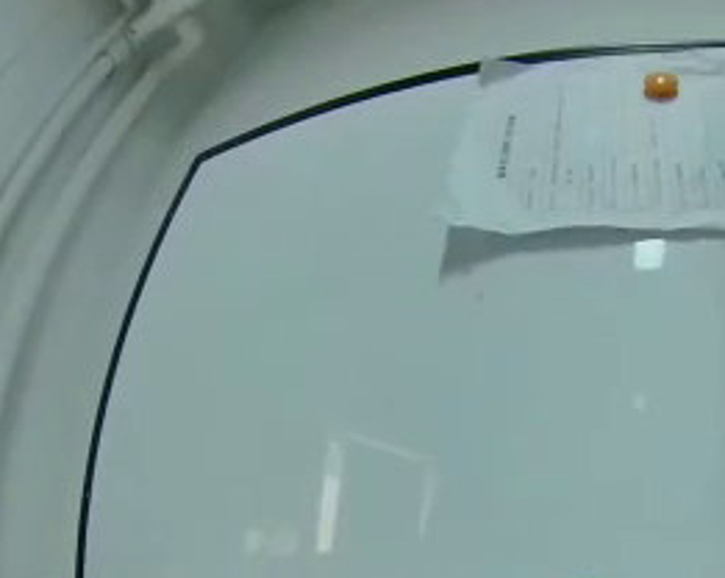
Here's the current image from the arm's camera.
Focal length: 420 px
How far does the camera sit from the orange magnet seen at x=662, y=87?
277 millimeters.
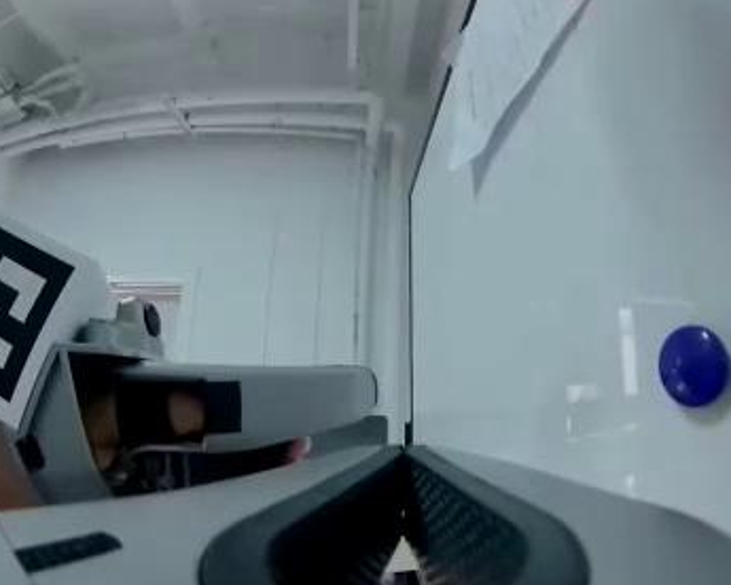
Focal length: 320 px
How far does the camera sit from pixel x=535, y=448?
187 millimeters.
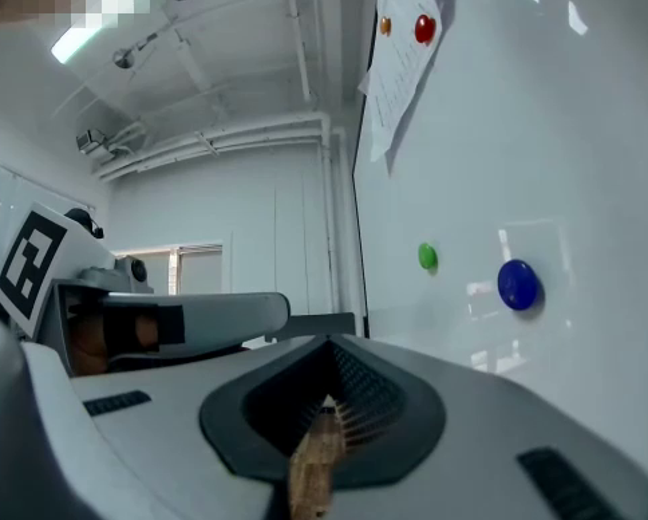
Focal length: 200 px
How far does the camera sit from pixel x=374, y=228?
492 millimeters.
